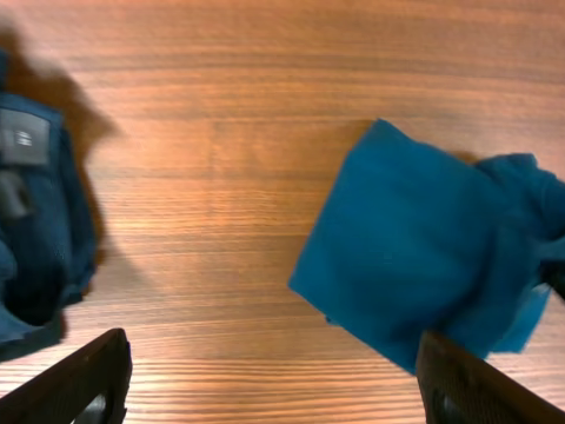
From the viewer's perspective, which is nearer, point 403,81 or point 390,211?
point 390,211

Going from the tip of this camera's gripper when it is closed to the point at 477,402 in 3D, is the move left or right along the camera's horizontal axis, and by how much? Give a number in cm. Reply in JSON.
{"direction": "right", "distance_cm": 3.7}

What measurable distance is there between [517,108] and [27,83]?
1.482 ft

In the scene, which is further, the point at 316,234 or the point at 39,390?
the point at 316,234

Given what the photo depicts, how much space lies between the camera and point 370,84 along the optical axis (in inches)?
14.02

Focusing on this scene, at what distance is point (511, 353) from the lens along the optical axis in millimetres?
402

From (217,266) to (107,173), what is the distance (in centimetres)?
12.7

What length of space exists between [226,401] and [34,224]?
0.762 ft

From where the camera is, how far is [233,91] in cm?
34.0

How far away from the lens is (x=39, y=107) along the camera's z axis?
260 mm

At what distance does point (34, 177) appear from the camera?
0.282 m

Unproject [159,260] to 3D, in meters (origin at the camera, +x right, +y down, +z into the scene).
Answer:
(-0.111, 0.044, 0.344)

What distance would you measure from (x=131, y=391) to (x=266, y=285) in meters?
0.160

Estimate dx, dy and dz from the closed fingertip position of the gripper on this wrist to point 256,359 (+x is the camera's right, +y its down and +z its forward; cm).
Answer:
(-2.3, 10.7, 26.9)

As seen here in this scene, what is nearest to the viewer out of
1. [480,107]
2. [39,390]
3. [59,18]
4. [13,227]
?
[39,390]

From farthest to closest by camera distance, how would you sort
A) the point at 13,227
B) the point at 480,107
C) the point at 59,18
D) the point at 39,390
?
the point at 480,107, the point at 59,18, the point at 13,227, the point at 39,390

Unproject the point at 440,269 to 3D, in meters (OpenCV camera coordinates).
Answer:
(0.130, 0.047, 0.314)

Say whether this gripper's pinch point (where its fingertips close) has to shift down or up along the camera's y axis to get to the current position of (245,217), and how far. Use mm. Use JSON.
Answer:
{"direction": "up", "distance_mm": 29}

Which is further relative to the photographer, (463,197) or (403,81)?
(403,81)

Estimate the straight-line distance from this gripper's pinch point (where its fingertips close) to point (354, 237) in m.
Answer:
0.243

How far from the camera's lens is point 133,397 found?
0.352 meters

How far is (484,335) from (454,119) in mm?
200

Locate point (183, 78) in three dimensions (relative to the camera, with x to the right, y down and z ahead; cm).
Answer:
(-8.7, -11.7, 33.3)

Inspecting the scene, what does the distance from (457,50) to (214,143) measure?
0.247 meters

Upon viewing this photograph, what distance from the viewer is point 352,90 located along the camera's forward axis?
0.354 metres

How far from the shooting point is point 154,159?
33.6 centimetres

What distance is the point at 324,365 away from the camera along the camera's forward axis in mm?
374
